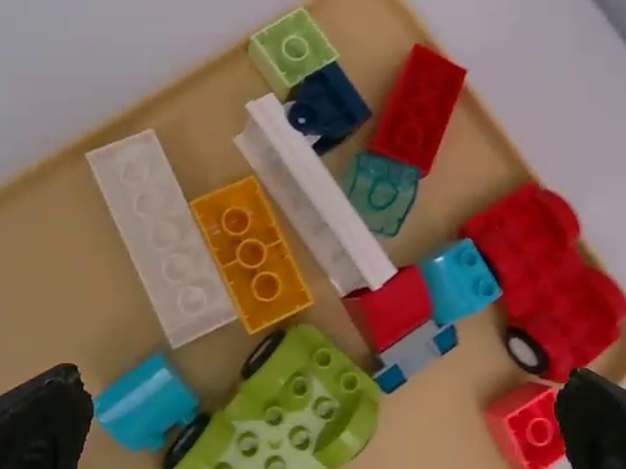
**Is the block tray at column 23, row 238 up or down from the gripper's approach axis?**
down

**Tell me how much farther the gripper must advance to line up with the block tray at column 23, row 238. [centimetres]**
12.5 centimetres

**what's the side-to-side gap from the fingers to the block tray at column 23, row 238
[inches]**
5.4 inches left

